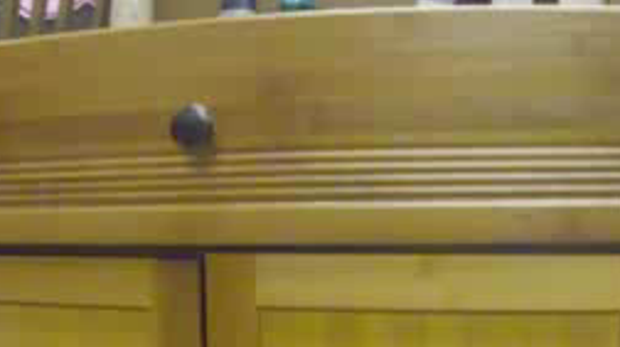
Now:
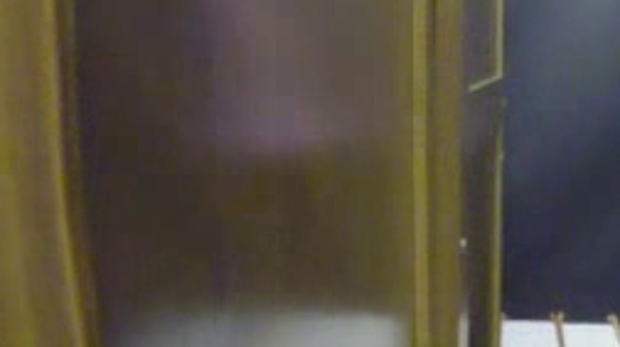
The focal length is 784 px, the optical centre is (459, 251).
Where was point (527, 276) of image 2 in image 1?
out of view
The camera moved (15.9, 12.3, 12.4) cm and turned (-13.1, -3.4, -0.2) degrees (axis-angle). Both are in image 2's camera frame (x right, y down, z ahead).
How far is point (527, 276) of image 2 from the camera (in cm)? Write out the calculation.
In image 1: out of view, so can't triangulate
Estimated depth ≈ 96.2 cm
